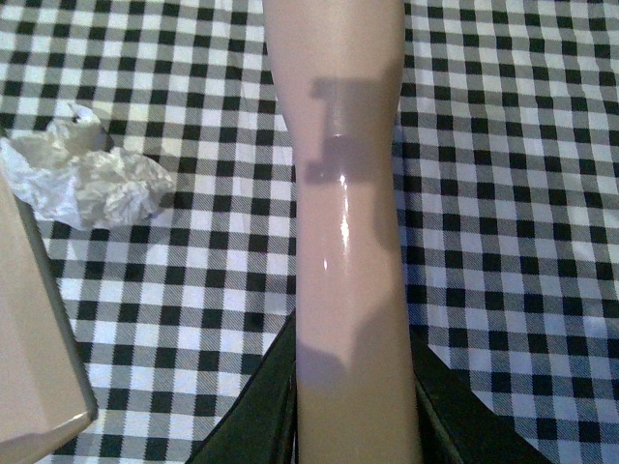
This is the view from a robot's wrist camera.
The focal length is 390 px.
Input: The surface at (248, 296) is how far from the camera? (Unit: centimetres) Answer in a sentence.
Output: Looking through the camera, the surface at (248, 296) is about 19.9 centimetres away.
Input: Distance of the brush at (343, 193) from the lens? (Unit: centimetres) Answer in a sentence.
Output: The distance from the camera to the brush at (343, 193) is 8.2 centimetres.
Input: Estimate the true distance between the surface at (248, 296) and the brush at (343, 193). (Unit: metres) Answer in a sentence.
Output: As the crow flies, the surface at (248, 296) to the brush at (343, 193) is 0.129 metres.
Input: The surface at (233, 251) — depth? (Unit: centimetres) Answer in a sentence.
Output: The surface at (233, 251) is at a depth of 20.4 centimetres.
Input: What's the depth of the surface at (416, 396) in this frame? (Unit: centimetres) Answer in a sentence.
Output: In this image, the depth of the surface at (416, 396) is roughly 7.4 centimetres.
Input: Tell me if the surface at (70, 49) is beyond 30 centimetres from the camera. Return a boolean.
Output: False
